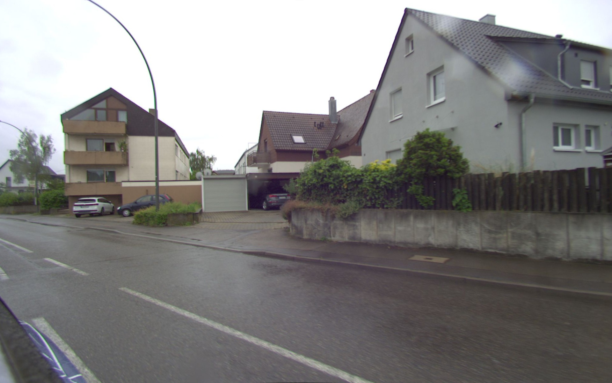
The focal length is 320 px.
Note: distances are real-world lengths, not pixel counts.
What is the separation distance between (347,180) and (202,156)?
7391 centimetres

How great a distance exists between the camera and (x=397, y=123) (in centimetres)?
1436

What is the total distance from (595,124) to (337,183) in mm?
9192

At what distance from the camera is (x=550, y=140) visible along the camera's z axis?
979cm

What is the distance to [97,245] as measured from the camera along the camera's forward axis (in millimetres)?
10014

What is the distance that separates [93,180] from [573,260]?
3369 centimetres

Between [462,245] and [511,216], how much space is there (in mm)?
1129

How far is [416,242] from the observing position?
7.85 m

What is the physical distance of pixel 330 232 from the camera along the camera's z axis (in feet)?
30.9

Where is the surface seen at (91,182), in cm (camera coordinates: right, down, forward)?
(-1865, -70, 2824)

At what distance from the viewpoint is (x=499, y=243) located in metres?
6.78

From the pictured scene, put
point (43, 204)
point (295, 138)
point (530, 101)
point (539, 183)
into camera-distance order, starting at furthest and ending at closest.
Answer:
1. point (43, 204)
2. point (295, 138)
3. point (530, 101)
4. point (539, 183)

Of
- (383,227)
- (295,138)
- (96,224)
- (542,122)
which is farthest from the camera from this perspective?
(295,138)

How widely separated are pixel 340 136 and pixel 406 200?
19013 millimetres

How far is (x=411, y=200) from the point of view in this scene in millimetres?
7991

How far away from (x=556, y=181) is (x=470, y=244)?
6.61 feet

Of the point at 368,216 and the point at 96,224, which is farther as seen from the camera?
the point at 96,224

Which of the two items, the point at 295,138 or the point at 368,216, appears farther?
the point at 295,138

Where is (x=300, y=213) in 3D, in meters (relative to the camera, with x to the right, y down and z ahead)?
(-0.04, 0.71, 10.06)

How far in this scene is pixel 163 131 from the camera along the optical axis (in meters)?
30.7

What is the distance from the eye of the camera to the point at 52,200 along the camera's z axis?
1309 inches

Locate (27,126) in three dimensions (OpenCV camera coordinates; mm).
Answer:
(-49681, -11168, 57642)

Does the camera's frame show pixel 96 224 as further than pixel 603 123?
Yes
